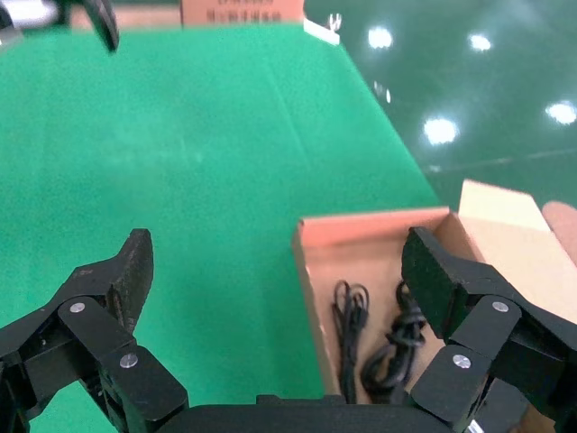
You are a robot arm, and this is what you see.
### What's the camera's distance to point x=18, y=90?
0.52 meters

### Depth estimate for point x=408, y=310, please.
0.40 meters

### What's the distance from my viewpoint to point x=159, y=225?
0.43 meters

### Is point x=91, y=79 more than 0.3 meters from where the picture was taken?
Yes

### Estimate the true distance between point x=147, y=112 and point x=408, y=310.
0.42 meters

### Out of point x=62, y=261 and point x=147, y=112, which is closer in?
Point x=62, y=261

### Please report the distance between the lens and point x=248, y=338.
0.37 meters

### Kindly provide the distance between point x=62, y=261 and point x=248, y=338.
0.21 meters

